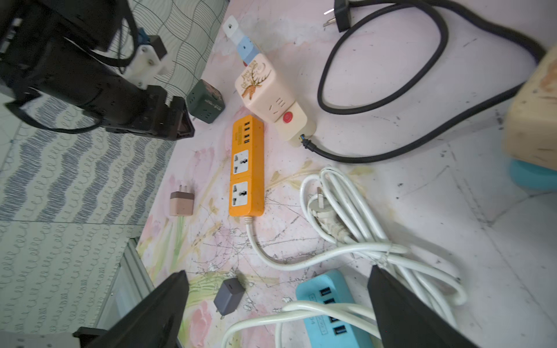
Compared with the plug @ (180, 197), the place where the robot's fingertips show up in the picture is lower.
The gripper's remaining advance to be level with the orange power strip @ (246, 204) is 17.8cm.
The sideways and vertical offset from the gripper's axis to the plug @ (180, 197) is 19.8cm to the left and 13.9cm down.
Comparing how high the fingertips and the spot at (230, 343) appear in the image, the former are higher.
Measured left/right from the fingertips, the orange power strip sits 4.5cm to the left.
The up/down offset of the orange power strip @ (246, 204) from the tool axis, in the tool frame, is 8.7cm down.
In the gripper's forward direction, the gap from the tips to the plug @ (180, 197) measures 27.2cm.
